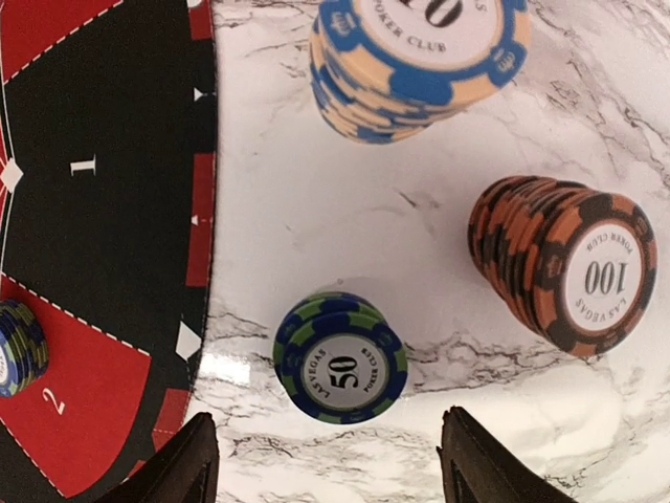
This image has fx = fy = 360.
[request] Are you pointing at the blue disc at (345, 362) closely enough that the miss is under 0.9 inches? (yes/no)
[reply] Yes.
